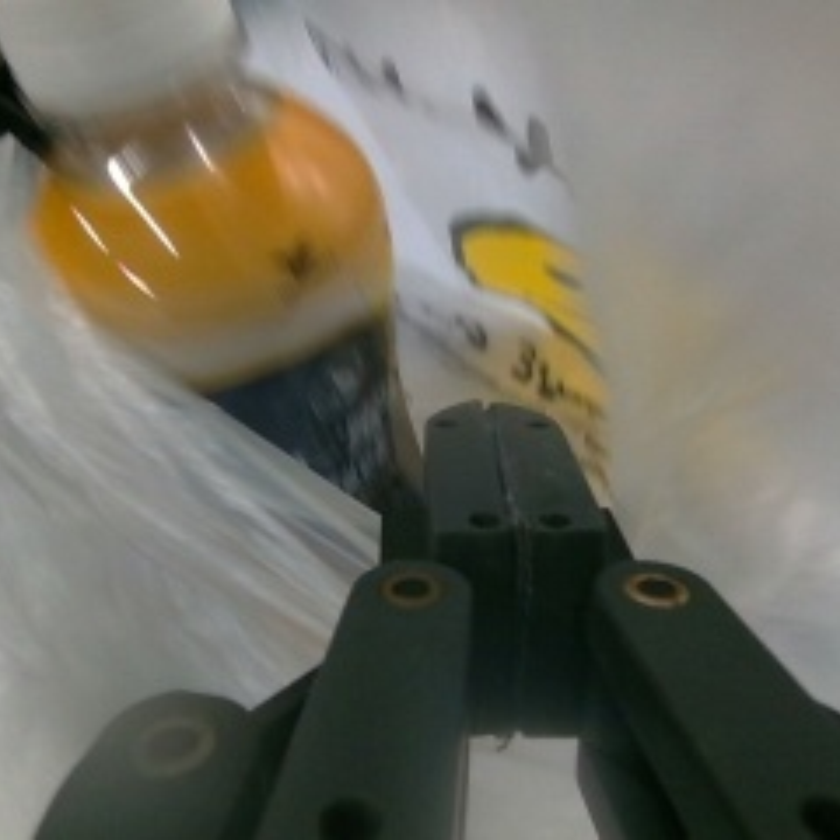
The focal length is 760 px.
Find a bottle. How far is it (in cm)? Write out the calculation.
Position in the image: (211, 229)
Edge pixels: (61, 282), (382, 212)
Size in the image = sqrt((382 - 61)**2 + (282 - 212)**2) = 329 px
True size ~ 4.7 cm
Distance from the camera = focal length * true size / size in the image = 760 * 4.7 / 329 = 10.9 cm
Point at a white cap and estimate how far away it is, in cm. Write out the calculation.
Position in the image: (103, 54)
Edge pixels: (8, 59), (229, 59)
Size in the image = 229 - 8 = 221 px
True size ~ 2.3 cm
Distance from the camera = focal length * true size / size in the image = 760 * 2.3 / 221 = 7.9 cm
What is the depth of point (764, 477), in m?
0.234
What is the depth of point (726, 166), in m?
0.308
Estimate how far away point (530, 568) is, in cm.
7.8
